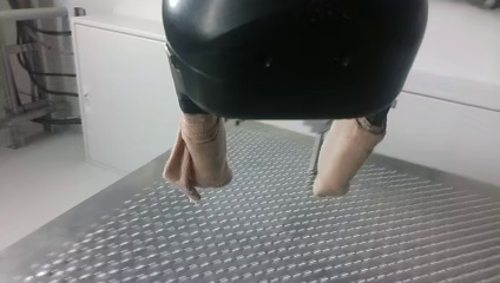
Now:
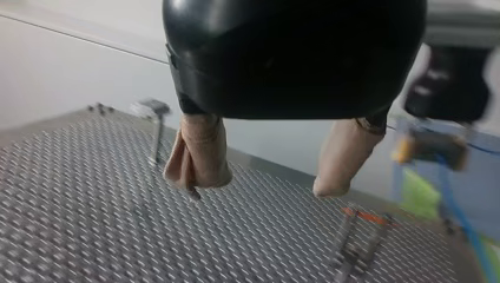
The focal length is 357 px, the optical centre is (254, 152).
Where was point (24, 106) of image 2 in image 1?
[123, 114]
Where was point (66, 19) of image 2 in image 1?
[157, 27]
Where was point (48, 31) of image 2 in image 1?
[147, 40]
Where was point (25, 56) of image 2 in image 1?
[124, 66]
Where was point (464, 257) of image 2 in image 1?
out of view
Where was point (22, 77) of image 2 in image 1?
[122, 86]
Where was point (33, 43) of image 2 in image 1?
[132, 53]
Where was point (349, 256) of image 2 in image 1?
out of view
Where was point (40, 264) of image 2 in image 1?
out of view
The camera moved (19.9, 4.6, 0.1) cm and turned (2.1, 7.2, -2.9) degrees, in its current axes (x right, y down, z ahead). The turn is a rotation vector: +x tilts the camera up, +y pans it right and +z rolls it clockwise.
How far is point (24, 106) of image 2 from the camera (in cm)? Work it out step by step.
Same point in image 1: (123, 114)
Lens distortion: small
Without the rotation = (123, 114) rotated by (-2.1, -7.2, 2.9) degrees = (72, 117)
Parallax in x = 72 - 24 = 48 px
Pixels from centre = 72 - 254 = -182 px
Depth = (focal length * move right - pixels from centre * move ahead) / parallax = (357 * 19.9 - (-182) * 0.1) / 48 = (7104.3 - (-18.2)) / 48 = 7122.5 / 48 = 148.4 cm
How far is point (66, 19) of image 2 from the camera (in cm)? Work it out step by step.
Same point in image 1: (157, 27)
Lens distortion: small
Without the rotation = (157, 27) rotated by (-2.1, -7.2, 2.9) degrees = (115, 31)
Parallax in x = 115 - 66 = 49 px
Pixels from centre = 115 - 254 = -139 px
Depth = (focal length * move right - pixels from centre * move ahead) / parallax = (357 * 19.9 - (-139) * 0.1) / 49 = (7104.3 - (-13.9)) / 49 = 7118.2 / 49 = 145.3 cm
